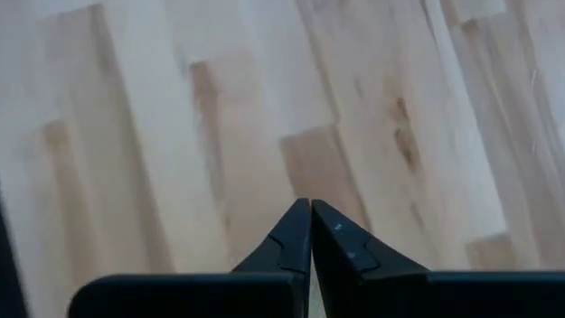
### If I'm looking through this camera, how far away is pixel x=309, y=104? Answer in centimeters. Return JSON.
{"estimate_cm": 19.2}

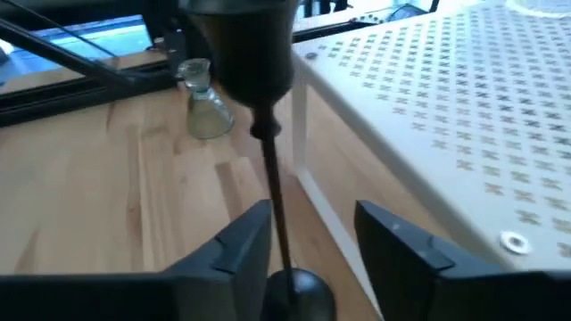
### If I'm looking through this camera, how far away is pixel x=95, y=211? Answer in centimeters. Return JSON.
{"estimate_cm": 31.5}

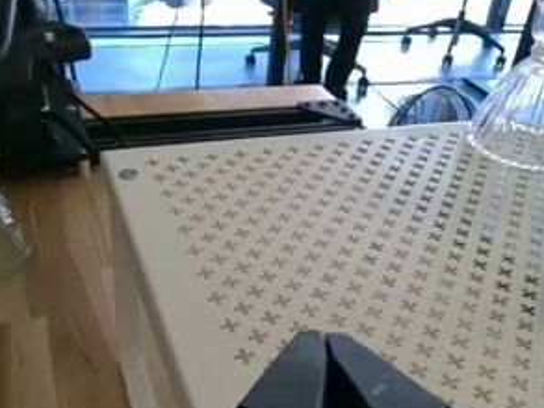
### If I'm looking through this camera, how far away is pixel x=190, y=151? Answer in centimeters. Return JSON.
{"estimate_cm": 33.2}

